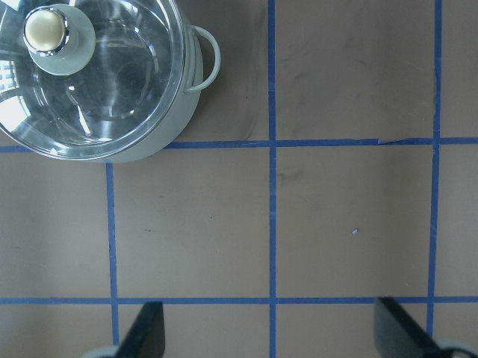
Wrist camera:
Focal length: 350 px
The lateral offset of the beige knob from the gripper fingertips is 18.9 centimetres left.
In the pointing direction, the distance still to close between the jaws and the beige knob is 16.8 centimetres.
